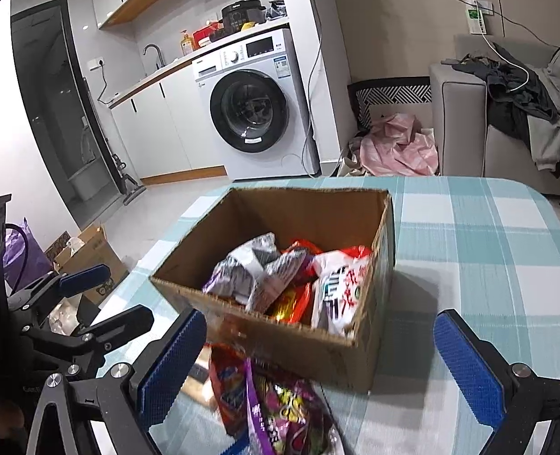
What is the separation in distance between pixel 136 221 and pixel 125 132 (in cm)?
108.9

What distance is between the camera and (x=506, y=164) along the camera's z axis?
841 mm

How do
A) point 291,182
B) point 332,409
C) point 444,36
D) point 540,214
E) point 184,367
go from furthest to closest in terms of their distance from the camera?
point 444,36
point 291,182
point 540,214
point 332,409
point 184,367

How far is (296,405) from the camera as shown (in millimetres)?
165

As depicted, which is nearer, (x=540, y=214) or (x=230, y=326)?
(x=230, y=326)

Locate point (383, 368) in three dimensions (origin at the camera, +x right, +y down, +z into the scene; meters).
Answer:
(0.089, 0.126, 0.209)

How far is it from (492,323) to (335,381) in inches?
6.51

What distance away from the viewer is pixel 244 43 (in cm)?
130.7

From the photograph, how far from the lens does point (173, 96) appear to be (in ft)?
6.27

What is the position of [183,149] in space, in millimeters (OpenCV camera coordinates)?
(-847, -673, 2227)

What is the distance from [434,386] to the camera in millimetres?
177

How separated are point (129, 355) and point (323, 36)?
1574 millimetres

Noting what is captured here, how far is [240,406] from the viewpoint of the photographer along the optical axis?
187mm

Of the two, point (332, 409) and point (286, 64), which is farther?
point (286, 64)

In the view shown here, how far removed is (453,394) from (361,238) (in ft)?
0.61

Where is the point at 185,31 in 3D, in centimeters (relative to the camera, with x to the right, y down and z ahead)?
(-96.8, -183.5, 202.1)

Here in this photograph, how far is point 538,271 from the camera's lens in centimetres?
21.4

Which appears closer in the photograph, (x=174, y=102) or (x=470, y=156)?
(x=470, y=156)

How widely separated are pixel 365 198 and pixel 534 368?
0.24 metres

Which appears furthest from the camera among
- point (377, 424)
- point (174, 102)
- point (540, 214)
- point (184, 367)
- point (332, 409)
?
point (174, 102)

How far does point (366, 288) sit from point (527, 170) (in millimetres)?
1189

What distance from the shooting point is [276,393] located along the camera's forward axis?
176mm

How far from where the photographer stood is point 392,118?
1674 millimetres
